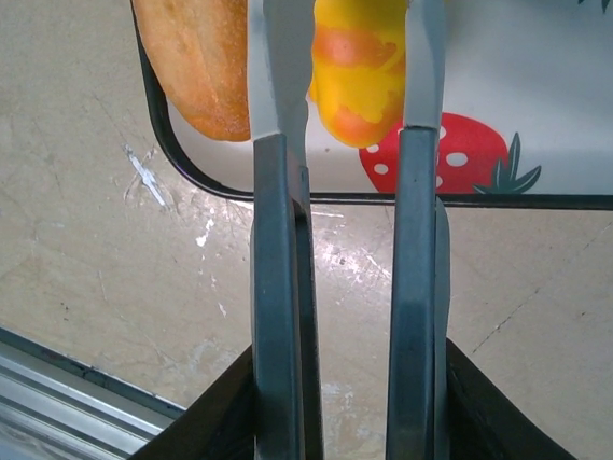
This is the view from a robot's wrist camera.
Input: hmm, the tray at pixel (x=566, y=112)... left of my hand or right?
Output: right
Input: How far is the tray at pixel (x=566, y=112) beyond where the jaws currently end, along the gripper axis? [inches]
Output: 4.5
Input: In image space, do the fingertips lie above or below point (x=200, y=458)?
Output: above
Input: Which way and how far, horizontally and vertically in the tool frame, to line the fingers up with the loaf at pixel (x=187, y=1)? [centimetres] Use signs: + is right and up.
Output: -5.9, 7.1
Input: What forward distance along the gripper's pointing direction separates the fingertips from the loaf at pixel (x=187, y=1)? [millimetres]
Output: 99
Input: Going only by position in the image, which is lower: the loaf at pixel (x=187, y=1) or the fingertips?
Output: the fingertips
